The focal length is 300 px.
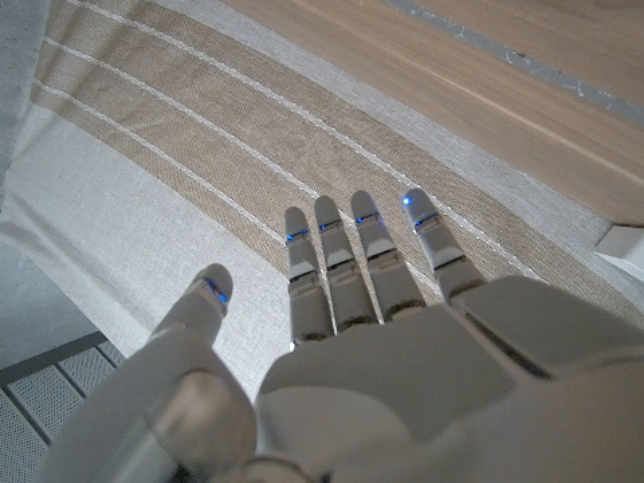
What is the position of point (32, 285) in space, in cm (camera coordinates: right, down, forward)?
(-114.3, 15.8, 108.9)

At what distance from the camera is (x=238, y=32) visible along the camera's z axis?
1.945 ft

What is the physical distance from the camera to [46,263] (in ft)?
2.668

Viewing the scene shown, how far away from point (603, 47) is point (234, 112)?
1.825 ft

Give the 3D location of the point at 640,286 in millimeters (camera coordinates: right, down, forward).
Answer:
(446, 59, 456)

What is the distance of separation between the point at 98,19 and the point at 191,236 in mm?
542

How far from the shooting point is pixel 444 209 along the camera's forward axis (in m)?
0.515

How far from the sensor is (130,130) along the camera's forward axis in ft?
2.252

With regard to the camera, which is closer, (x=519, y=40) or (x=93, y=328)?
(x=519, y=40)

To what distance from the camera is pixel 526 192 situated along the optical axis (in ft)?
1.588

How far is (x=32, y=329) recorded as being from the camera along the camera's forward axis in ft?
3.889

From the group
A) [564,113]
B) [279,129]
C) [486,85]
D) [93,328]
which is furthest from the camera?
[93,328]

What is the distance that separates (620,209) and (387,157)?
306 mm

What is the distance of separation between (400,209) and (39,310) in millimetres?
1508

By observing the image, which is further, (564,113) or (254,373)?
(254,373)

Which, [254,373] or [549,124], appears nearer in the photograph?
[549,124]

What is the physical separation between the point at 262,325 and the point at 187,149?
0.392 metres

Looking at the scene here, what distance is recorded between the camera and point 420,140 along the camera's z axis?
20.38 inches

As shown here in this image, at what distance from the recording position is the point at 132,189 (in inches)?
27.47

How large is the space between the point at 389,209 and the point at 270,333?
13.10 inches

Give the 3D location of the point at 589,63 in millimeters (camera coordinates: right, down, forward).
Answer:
(176, -108, 215)

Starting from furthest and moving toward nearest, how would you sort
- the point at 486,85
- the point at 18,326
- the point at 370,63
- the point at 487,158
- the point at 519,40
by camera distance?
1. the point at 18,326
2. the point at 487,158
3. the point at 370,63
4. the point at 486,85
5. the point at 519,40

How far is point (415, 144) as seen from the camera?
520 mm
